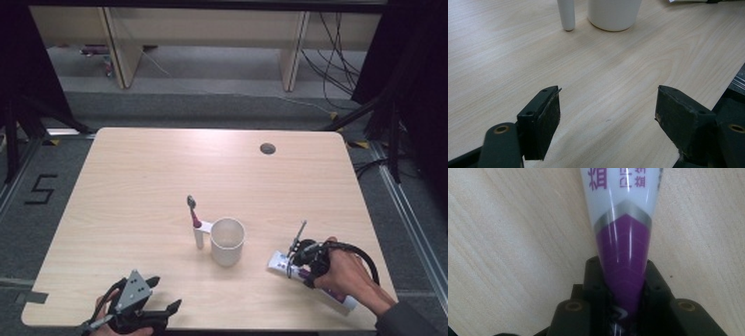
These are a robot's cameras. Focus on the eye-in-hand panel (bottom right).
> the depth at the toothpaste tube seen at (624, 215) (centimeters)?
6.6 cm or so.
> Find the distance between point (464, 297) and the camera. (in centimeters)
Estimated at 11.7 cm.
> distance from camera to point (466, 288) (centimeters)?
Roughly 11.6 cm from the viewpoint.
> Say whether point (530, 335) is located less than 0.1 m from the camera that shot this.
nope
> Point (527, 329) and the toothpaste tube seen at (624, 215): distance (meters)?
0.097 m or so.
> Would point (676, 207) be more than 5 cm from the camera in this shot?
yep
